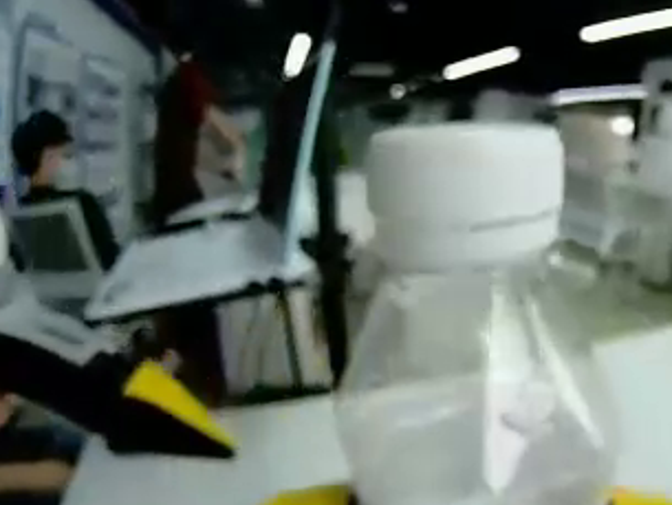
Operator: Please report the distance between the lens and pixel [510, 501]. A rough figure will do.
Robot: 6 centimetres
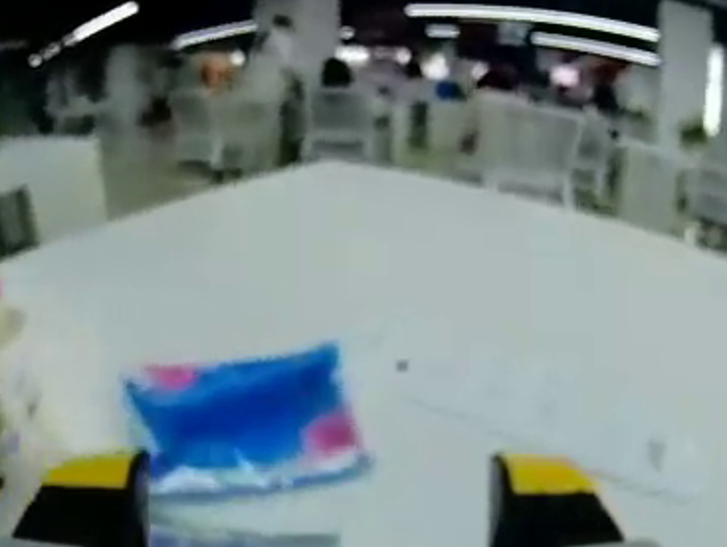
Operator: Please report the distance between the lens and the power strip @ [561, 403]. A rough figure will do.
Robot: 27 centimetres
